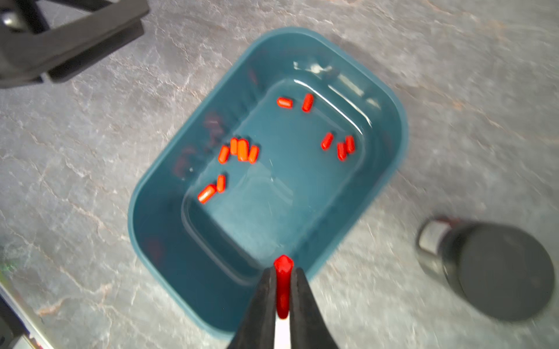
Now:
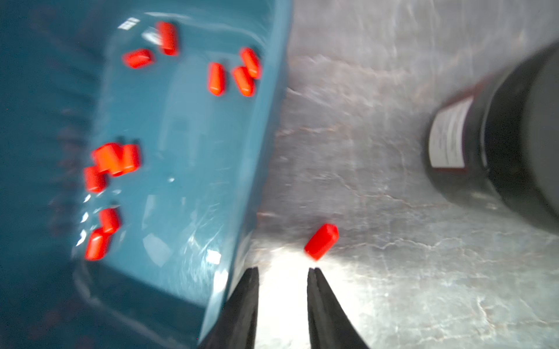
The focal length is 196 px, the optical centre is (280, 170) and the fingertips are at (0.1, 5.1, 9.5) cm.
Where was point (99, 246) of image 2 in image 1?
[209, 196]
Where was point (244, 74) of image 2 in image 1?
[343, 148]
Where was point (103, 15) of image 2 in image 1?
[276, 70]
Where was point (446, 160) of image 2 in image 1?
[427, 245]
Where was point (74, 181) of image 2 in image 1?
[212, 150]
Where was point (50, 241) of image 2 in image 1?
[176, 177]
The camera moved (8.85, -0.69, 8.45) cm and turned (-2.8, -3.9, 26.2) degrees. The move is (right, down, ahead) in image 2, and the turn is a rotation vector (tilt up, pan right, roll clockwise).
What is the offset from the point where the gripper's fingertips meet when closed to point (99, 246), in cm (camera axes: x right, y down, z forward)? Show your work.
Match in image 1: (209, 196)
Lens distortion: small
Without the rotation = (209, 196) rotated by (2.8, 3.9, -26.2) degrees = (240, 211)
Parallax in x = 240 - 99 = 141 px
Pixels from centre = 240 - 280 = -40 px
Depth = (focal length * move right - pixels from centre * move ahead) / parallax = (196 * 8.85 - (-40) * 8.45) / 141 = (1734.6 - (-338)) / 141 = 2072.6 / 141 = 14.7 cm
Right of the camera ~ -13.6 cm
Down from the camera ~ 5.4 cm
From the fingertips = (right, down, depth) - fingertips = (-13.6, 5.4, 14.7) - (0.1, 5.1, 9.5) = (-13.7, 0.3, 5.2) cm
Between the fingers? no
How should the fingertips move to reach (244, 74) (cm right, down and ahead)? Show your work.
Match in image 1: (343, 148)
Lens distortion: small
Without the rotation = (343, 148) rotated by (2.8, 3.9, -26.2) degrees = (339, 108)
Parallax in x = 339 - 244 = 95 px
Pixels from centre = 339 - 280 = 59 px
Depth = (focal length * move right - pixels from centre * move ahead) / parallax = (196 * 8.85 - 59 * 8.45) / 95 = (1734.6 - 498.55) / 95 = 1236.05 / 95 = 13.0 cm
Right of the camera ~ -2.4 cm
Down from the camera ~ -5.8 cm
From the fingertips = (right, down, depth) - fingertips = (-2.4, -5.8, 13.0) - (0.1, 5.1, 9.5) = (-2.5, -10.9, 3.5) cm
Between the fingers? no
